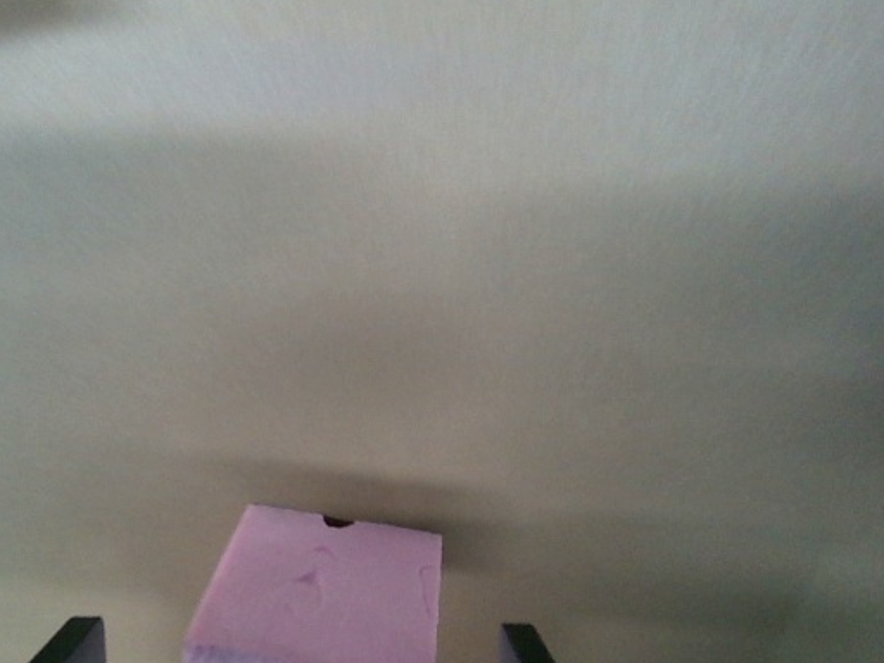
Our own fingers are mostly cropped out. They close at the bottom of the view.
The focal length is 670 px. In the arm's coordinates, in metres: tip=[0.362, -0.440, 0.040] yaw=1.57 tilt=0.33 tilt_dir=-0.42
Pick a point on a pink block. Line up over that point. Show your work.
Pink block: pixel (315, 656)
Going straight down, the gripper lands at: (303, 657)
Offset right in the picture ≈ 0.005 m
Offset up in the picture ≈ 0.007 m
Picture right, in the arm's axes = (cos(yaw), sin(yaw)) = (cos(1.57), sin(1.57)) = (0.001, 1.000)
Picture up, in the arm's axes = (-sin(yaw), cos(yaw)) = (-1.000, 0.001)
Move = offset right × picture right + offset up × picture up = 0.005 × (0.001, 1.000) + 0.007 × (-1.000, 0.001) = (-0.007, 0.005) m
New position = tip + move = (0.362, -0.440) + (-0.007, 0.005) = (0.355, -0.435) m
Distance to move = √((-0.007)² + 0.005²) = 0.009 m
Lined up before moving (within 0.02 m)? 0.009 < 0.02, so yes
